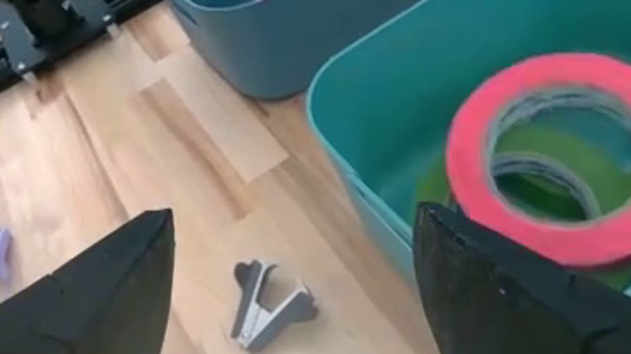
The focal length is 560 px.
Laying a cloth over one half of the frame, right or left, which half leaves the pink tape roll at <560, 86> uncovered?
left
Were the wrist camera rolled upside down about its lens axis, would the grey staple remover at <265, 303> show up to the left or right of the green tape roll at <525, 170>?
right
If a cursor moved straight across the picture from right to left, would it pass the pink tape roll at <560, 86> before the grey staple remover at <265, 303>?
yes
As the wrist camera sees it, which direction, right or left, takes the gripper away from contact with the green tape roll at <525, 170>?
left
